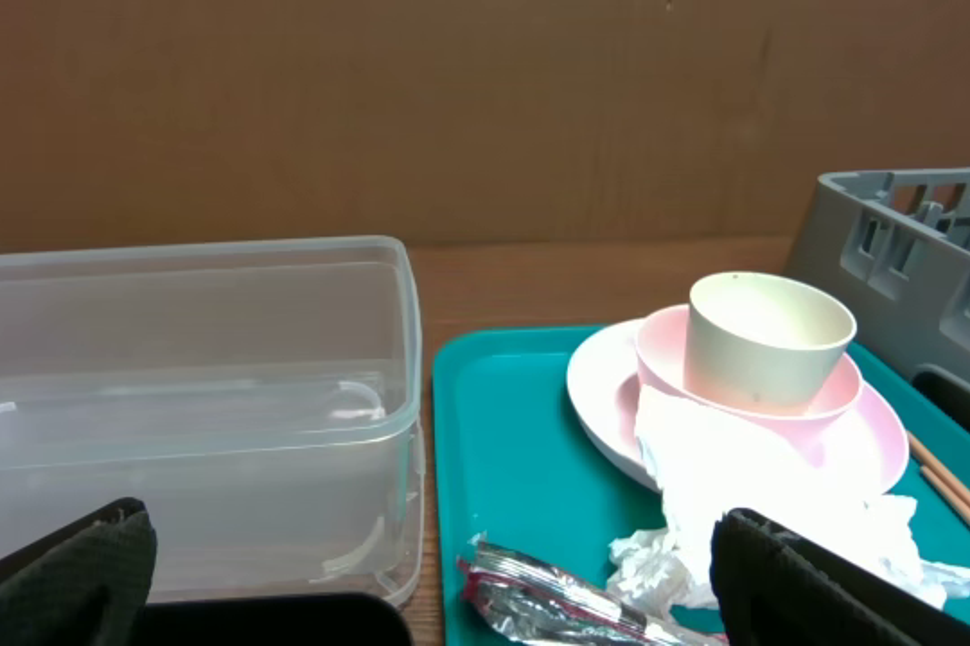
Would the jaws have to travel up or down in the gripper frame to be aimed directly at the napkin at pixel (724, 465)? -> Down.
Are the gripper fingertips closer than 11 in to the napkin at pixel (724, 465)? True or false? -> True.
